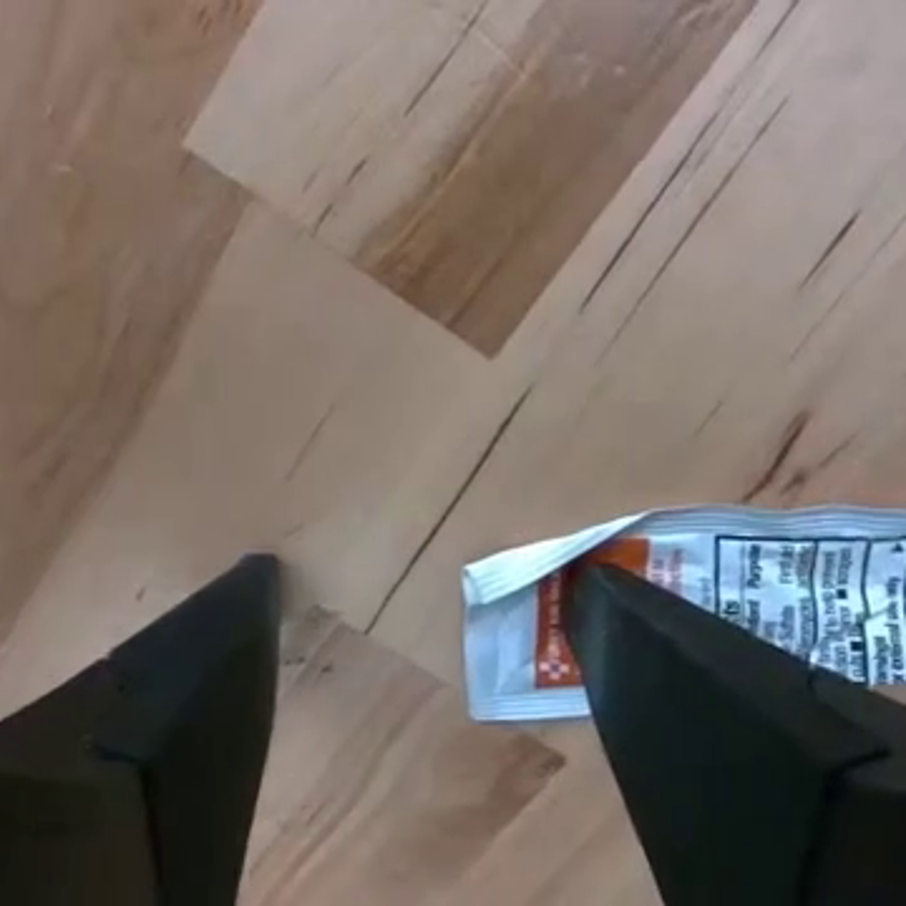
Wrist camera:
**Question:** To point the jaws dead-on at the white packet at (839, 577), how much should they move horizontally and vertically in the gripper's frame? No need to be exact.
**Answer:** right by 44mm; up by 12mm

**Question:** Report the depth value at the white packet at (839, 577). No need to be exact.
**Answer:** 90mm

